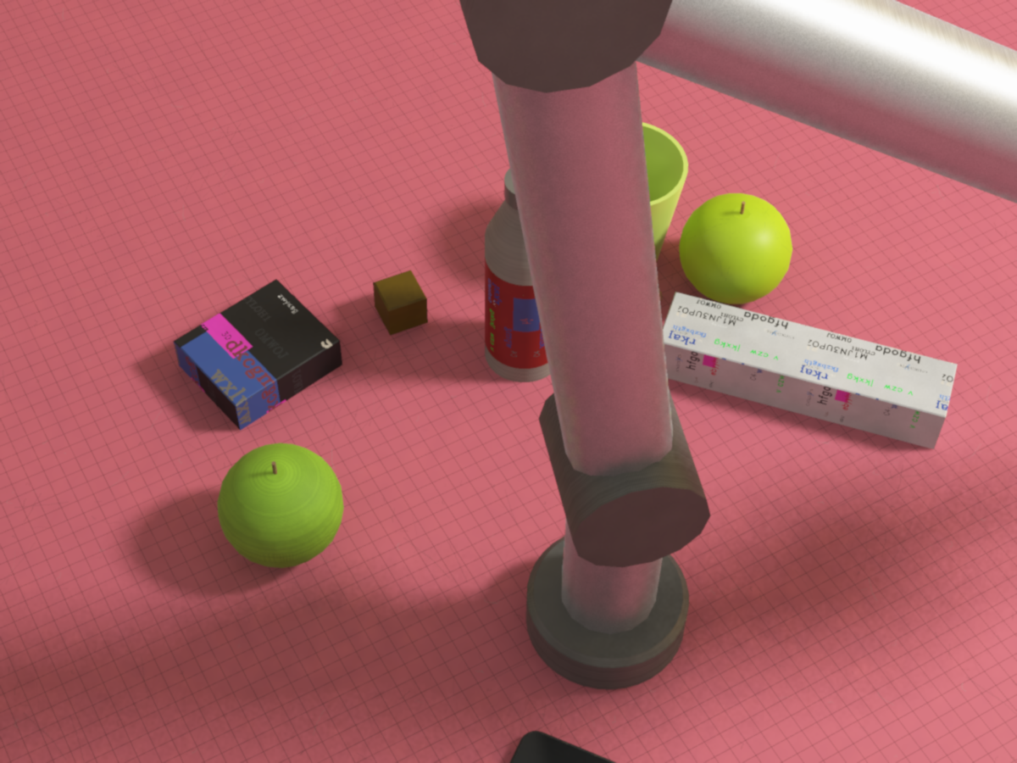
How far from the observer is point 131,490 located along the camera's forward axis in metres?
1.084

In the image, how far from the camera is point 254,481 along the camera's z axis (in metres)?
1.006

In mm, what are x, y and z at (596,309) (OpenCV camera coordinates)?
(39, -32, 744)

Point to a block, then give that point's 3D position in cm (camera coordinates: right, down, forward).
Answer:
[400,302], at (-7.3, -5.4, 114.6)

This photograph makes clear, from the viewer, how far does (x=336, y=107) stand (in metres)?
1.301

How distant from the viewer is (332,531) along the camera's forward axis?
1025 mm

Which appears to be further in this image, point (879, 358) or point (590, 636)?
point (879, 358)

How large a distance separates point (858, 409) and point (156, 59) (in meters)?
0.618

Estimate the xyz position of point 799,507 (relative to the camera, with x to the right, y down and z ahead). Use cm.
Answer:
(18.6, 8.1, 108.2)

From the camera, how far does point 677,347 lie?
1.115 m

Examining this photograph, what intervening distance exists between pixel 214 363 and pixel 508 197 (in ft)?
0.771

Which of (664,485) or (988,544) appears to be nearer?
(664,485)

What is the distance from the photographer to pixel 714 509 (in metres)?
1.080

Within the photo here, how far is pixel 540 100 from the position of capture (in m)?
0.642

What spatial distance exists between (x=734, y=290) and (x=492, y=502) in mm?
224

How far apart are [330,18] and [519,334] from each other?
40.1cm

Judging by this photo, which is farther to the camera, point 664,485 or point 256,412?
point 256,412

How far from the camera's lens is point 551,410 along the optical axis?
89.9cm
